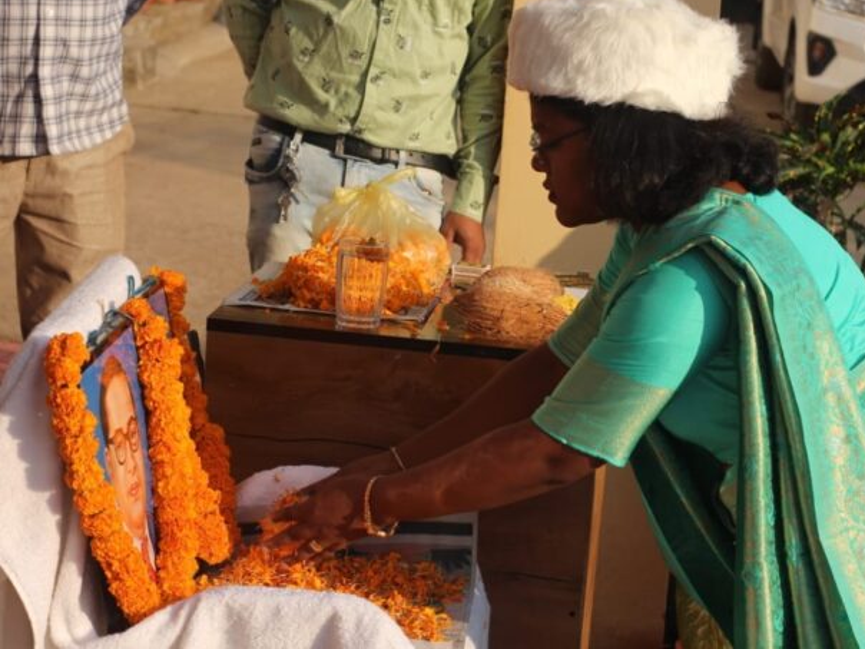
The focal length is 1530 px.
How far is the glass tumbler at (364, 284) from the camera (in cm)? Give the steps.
Endpoints: (364, 241), (357, 328)
Actual size ≈ 17.2 cm
Size in the image = √((364 − 357)² + (328 − 241)²) = 87 px
Distance from the camera = focal length × actual size / size in the image = 1530 × 17.2 / 87 = 302.5 cm
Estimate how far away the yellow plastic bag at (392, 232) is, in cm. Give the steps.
Endpoints: (361, 184), (402, 312)
Actual size ≈ 29.0 cm
Size in the image = √((402 − 361)² + (312 − 184)²) = 134 px
Distance from the camera = focal length × actual size / size in the image = 1530 × 29.0 / 134 = 331.1 cm
